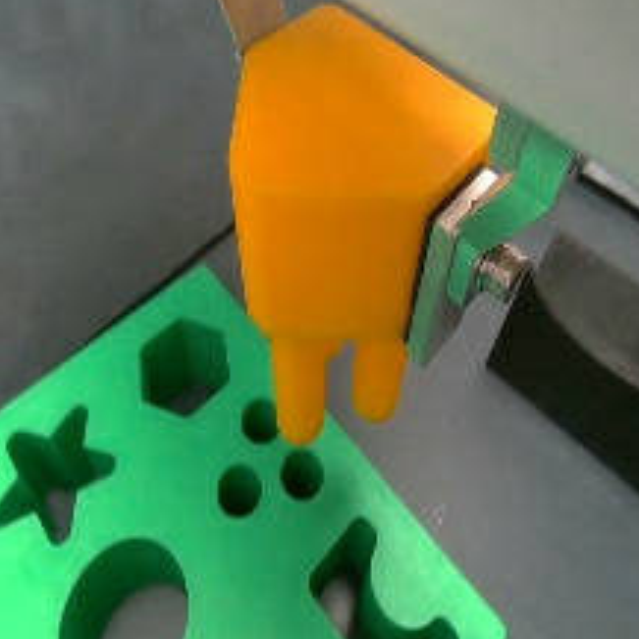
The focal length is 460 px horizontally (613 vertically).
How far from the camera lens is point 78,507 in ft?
0.698

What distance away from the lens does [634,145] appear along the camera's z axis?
65 millimetres

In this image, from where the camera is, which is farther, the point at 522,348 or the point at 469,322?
the point at 469,322

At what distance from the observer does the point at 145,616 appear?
23.3cm

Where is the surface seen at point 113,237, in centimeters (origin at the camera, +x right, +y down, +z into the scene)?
(-14.6, -4.4, 32.6)

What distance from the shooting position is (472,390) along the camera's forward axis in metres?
0.327

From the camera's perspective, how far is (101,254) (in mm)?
322

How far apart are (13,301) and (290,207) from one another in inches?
10.31

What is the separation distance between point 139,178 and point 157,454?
0.177 meters

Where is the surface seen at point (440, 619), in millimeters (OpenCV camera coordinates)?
(55, 102, 204)

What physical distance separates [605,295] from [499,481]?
0.491ft

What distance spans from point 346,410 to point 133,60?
0.244 metres

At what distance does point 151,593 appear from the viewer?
0.239 metres

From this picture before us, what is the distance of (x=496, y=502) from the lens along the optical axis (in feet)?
0.935

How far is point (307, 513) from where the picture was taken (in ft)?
0.724

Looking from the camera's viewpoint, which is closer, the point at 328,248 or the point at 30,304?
the point at 328,248

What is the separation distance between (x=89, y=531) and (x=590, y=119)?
223 mm

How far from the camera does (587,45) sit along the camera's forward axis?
0.203 feet

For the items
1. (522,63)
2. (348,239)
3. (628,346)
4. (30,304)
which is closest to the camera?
(522,63)

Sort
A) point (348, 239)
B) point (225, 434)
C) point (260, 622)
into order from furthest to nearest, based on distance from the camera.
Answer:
point (225, 434) > point (260, 622) > point (348, 239)

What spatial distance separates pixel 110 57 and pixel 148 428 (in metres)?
0.211

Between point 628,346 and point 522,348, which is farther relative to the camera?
point 628,346

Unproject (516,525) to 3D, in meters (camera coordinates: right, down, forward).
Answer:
(0.121, 0.095, 0.278)
